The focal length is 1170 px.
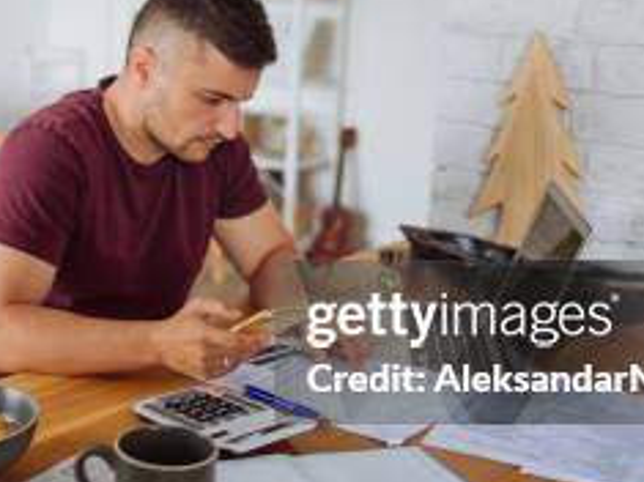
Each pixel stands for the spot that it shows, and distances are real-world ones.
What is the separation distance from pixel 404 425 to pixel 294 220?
366 centimetres

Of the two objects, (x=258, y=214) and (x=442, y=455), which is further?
(x=258, y=214)

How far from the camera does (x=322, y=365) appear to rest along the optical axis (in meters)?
1.54

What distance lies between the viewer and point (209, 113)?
5.48 ft

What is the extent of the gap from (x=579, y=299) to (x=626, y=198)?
16.6 inches

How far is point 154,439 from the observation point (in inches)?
40.7

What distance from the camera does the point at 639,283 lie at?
1.77 meters

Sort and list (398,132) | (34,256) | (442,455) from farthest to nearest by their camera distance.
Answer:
(398,132)
(34,256)
(442,455)

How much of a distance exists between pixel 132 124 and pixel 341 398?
1.79 feet

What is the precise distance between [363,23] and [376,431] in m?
3.70

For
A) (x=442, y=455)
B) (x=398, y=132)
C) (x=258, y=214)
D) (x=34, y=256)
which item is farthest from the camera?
(x=398, y=132)

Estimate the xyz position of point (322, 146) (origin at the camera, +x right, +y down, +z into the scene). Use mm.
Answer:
(-4, -411, 5145)

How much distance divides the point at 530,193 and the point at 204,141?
2.13 feet

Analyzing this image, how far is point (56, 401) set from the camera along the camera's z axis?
1367 millimetres

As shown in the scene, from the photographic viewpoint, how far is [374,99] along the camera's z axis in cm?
493

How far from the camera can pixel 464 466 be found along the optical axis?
4.27 feet

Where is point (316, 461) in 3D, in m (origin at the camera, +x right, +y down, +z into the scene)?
(-0.01, 0.23, 1.26)

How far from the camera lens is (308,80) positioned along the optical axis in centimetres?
506

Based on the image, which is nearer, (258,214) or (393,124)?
(258,214)

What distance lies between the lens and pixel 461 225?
2221 mm

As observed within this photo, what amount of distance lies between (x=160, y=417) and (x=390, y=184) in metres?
3.71

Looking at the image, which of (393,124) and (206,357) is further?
(393,124)

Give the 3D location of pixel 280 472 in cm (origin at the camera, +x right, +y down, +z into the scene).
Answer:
(-4, 24, 122)
